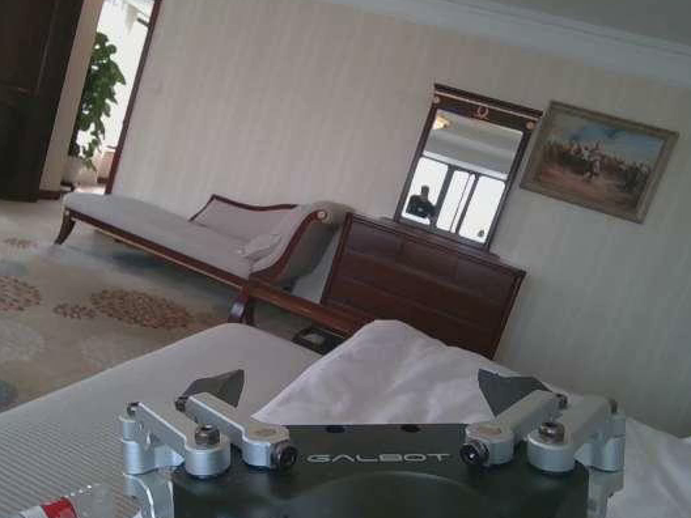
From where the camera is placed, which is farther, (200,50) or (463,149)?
(200,50)

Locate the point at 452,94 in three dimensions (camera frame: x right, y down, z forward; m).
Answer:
(0.725, -1.119, 3.532)

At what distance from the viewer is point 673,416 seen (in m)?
3.397

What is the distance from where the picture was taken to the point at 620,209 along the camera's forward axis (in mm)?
3403

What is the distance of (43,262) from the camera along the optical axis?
3093 millimetres

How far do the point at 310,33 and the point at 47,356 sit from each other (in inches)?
113.25

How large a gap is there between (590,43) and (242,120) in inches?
97.86

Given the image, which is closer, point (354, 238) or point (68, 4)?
point (354, 238)

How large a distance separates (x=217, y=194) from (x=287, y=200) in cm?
57.6

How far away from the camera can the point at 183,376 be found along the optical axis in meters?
1.289

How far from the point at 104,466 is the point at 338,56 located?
3.455 meters

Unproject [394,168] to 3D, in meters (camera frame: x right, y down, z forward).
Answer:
(0.352, -0.654, 3.728)

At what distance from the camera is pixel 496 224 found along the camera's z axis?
140.49 inches

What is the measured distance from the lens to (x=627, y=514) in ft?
3.079

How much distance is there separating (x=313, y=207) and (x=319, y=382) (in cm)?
219.4

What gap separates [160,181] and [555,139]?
9.785ft

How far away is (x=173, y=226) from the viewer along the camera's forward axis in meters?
3.578

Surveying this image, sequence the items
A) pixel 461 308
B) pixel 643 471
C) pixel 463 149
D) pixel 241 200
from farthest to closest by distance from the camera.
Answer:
pixel 241 200
pixel 463 149
pixel 461 308
pixel 643 471

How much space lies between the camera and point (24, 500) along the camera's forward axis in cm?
73.7

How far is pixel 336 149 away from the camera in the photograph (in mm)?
3813

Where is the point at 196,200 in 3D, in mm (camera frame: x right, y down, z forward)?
(-1182, -463, 4086)

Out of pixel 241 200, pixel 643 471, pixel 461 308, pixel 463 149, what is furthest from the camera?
pixel 241 200
